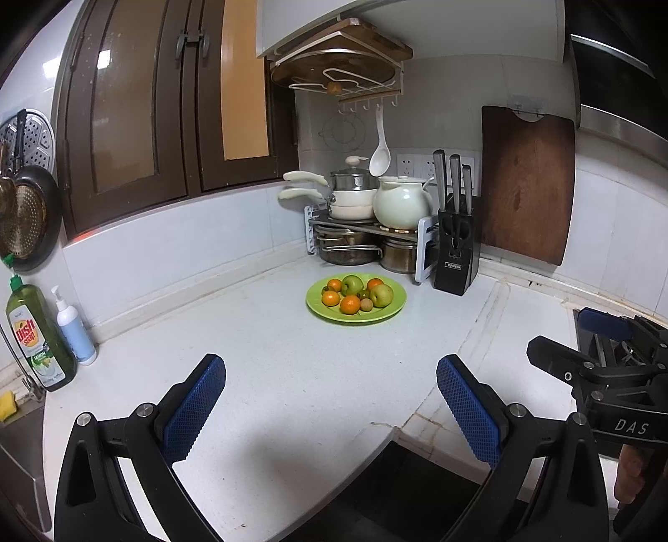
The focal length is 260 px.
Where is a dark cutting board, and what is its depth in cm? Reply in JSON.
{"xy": [527, 159], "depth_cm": 44.7}
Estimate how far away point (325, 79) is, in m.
0.492
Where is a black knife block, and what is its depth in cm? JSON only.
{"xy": [458, 230], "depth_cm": 50.2}
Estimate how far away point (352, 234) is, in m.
0.721
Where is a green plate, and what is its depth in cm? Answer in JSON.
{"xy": [314, 294], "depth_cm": 58.5}
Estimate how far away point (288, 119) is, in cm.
74.5
